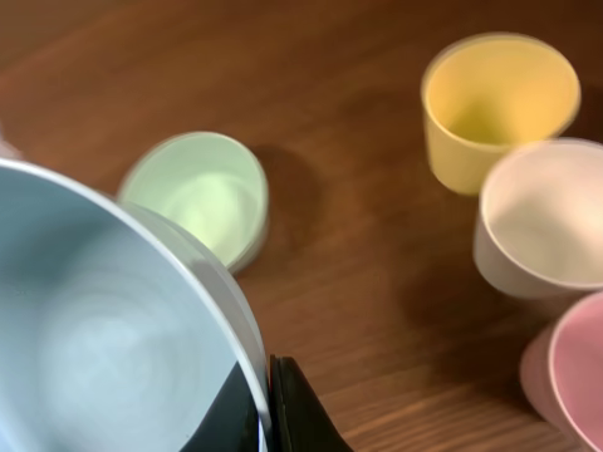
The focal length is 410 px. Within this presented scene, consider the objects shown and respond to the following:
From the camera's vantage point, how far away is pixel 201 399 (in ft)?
0.391

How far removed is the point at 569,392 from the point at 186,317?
0.791ft

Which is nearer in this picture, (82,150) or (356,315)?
(356,315)

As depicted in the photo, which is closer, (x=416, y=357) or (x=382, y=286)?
(x=416, y=357)

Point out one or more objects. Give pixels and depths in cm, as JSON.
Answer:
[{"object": "wooden table", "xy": [364, 276], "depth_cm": 29.6}, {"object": "yellow cup", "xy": [500, 107], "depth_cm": 28.7}, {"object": "pale green bowl", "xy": [195, 195], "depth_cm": 34.8}, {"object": "light blue bowl", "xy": [40, 328], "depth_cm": 12.0}, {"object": "cream cup", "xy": [569, 215], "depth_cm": 25.6}]

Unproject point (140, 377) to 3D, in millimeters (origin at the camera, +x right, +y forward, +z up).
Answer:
(-49, 120, -46)

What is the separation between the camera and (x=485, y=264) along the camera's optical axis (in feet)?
0.842

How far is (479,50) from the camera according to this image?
250mm

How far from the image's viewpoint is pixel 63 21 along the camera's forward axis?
0.473m

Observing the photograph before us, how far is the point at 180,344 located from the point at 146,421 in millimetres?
29

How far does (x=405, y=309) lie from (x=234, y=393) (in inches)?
9.01

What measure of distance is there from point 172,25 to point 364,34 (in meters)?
0.211

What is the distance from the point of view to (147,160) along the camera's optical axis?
317 mm

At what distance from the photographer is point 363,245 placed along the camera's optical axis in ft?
0.999

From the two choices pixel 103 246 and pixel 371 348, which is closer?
pixel 103 246

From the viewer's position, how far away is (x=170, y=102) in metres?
0.395

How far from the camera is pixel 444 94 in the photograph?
26.9cm

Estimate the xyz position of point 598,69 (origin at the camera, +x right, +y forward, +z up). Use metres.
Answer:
(0.221, 0.316, 0.117)
